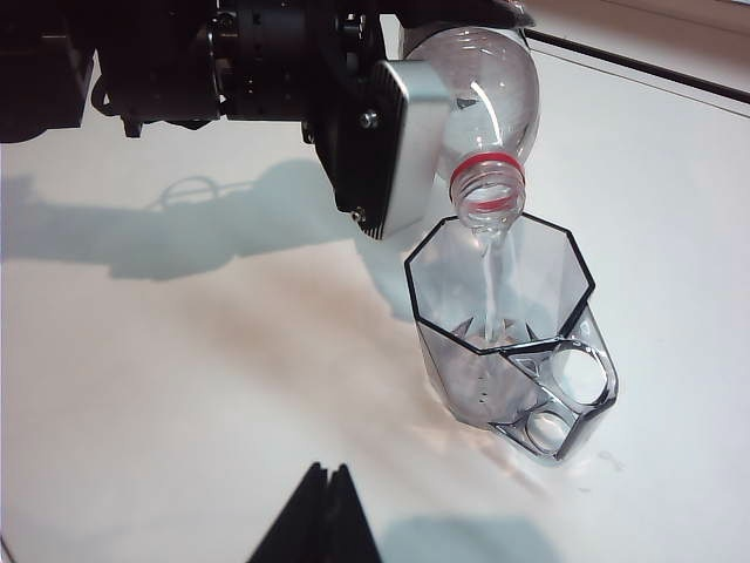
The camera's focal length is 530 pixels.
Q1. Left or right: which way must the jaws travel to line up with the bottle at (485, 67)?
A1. right

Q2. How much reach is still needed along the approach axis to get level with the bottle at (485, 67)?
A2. 16.8 centimeters

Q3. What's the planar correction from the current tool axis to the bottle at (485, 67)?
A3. 4.7 centimeters to the right, then 4.2 centimeters up

